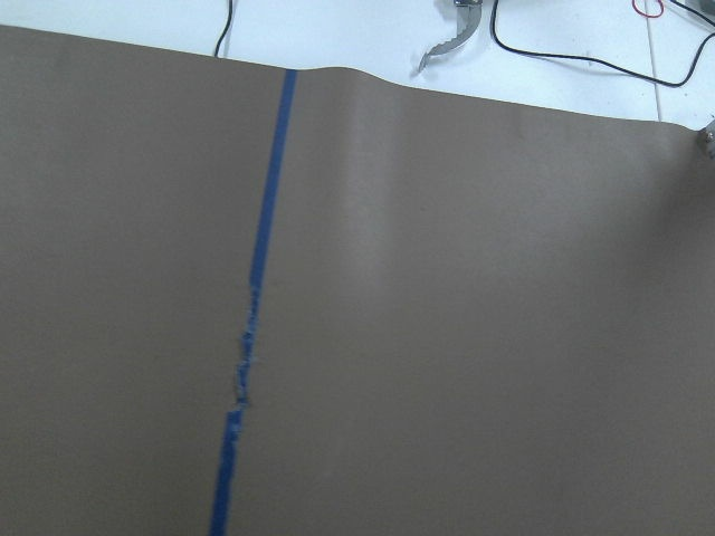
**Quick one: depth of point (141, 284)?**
approximately 40.0 cm

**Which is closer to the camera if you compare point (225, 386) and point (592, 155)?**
point (225, 386)

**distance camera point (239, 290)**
approximately 40.2 cm

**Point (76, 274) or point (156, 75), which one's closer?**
point (76, 274)

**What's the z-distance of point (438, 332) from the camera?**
approximately 39.8 cm

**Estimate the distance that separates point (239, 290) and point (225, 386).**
approximately 7.3 cm

